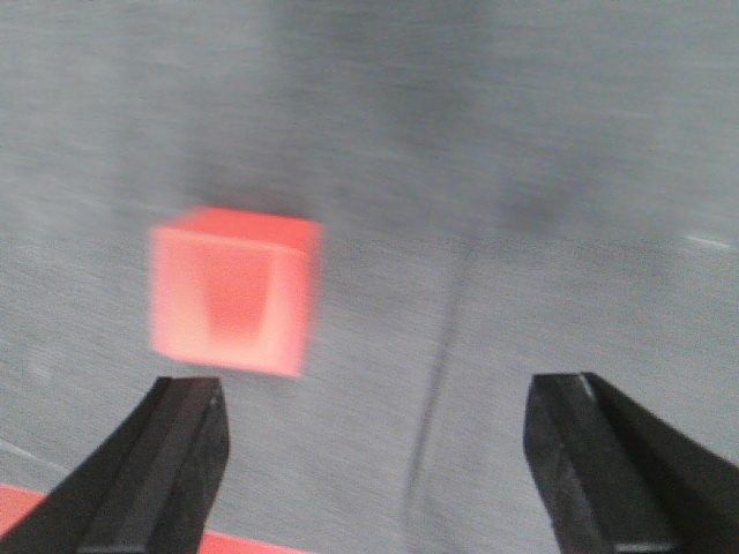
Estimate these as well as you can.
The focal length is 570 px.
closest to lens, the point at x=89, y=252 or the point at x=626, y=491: the point at x=626, y=491
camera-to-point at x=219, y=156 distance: 16.2 cm
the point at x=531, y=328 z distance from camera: 17.0 cm
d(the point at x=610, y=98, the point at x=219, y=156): 10.7 cm
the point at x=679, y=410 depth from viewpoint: 17.4 cm
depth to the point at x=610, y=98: 15.2 cm
